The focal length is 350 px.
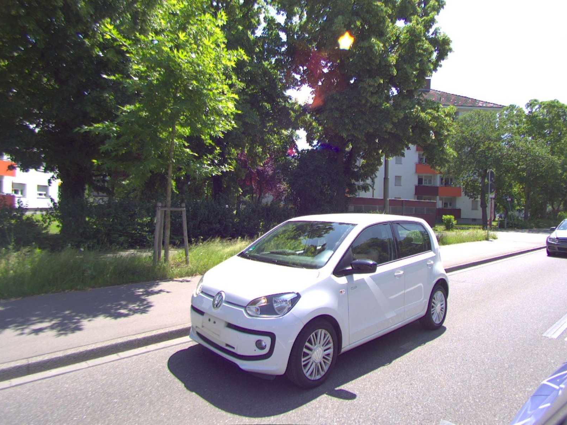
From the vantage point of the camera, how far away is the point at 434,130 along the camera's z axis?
55.1 feet

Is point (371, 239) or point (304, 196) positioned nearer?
point (371, 239)

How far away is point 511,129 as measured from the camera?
32.9 meters

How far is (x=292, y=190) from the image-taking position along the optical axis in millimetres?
16549

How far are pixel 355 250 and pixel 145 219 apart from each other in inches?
319

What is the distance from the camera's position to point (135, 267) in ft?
21.2

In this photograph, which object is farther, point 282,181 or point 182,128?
point 282,181

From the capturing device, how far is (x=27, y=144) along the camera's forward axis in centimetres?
951

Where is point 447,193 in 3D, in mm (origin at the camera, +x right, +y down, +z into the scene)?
(20363, -2287, 44501)

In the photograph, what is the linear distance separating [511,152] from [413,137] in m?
20.6

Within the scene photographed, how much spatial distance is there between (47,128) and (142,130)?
7.89 metres

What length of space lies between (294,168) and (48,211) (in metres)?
9.37

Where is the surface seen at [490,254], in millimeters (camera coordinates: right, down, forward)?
(6915, 1364, 12042)

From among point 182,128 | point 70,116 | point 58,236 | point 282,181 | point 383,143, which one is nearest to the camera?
point 182,128

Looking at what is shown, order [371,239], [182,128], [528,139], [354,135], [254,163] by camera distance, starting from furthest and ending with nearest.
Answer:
[528,139] → [254,163] → [354,135] → [182,128] → [371,239]

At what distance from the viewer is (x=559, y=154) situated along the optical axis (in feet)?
116

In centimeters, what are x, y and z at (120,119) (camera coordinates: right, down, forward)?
(-305, -168, 645)

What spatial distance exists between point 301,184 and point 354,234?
11.2 metres

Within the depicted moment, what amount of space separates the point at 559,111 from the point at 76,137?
38649mm

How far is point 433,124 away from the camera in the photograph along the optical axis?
15625 mm

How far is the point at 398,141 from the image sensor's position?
17.3 metres

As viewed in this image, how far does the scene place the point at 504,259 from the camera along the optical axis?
12.3 meters

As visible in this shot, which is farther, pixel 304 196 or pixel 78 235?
pixel 304 196
